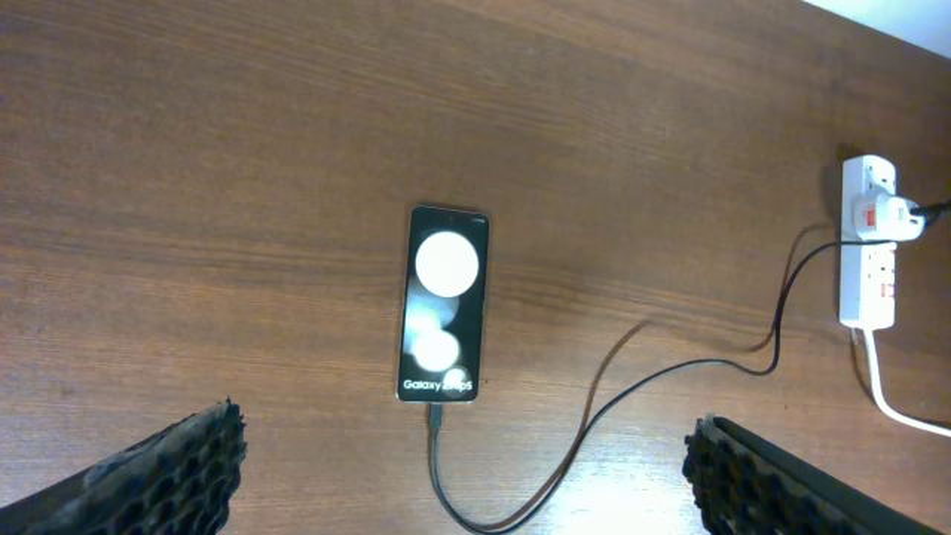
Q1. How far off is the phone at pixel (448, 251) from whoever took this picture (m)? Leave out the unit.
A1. 0.419

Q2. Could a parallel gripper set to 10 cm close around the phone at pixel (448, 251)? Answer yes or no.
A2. Yes

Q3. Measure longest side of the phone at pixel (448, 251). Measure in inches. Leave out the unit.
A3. 6.5

